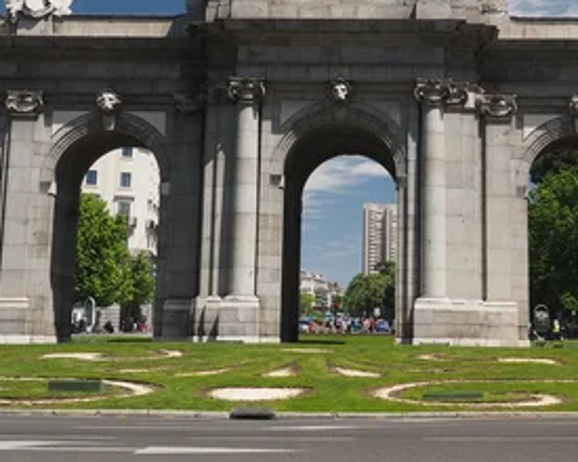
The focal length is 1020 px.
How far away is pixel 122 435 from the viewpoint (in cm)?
1941

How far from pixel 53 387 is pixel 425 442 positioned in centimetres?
1341

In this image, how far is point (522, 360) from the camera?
35.5m

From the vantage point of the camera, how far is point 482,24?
135ft

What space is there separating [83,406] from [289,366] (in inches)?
350

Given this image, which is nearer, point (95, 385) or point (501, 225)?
point (95, 385)

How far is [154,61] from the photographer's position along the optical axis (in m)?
45.2

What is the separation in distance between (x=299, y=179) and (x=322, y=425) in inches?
1131

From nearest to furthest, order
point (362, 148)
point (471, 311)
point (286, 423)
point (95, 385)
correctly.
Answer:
point (286, 423) < point (95, 385) < point (471, 311) < point (362, 148)

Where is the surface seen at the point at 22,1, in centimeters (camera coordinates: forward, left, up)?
(4574, 1195, 1033)

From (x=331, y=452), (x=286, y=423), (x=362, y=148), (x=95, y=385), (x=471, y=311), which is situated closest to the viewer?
(x=331, y=452)

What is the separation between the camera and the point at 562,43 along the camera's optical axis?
43.2 metres

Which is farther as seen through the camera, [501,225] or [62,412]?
[501,225]

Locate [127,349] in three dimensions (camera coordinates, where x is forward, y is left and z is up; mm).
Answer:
(38551, 5943, -4334)

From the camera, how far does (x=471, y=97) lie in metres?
42.1

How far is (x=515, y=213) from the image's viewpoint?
43.7m

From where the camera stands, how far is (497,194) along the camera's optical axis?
4339 cm

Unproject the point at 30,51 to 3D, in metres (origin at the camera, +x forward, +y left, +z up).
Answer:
(45.44, 11.45, 7.99)

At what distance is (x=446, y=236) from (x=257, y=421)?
19798mm

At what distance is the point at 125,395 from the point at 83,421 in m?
3.85

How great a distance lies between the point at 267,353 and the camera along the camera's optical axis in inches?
1412

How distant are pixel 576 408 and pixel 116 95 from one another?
2717 cm

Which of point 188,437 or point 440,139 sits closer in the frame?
point 188,437
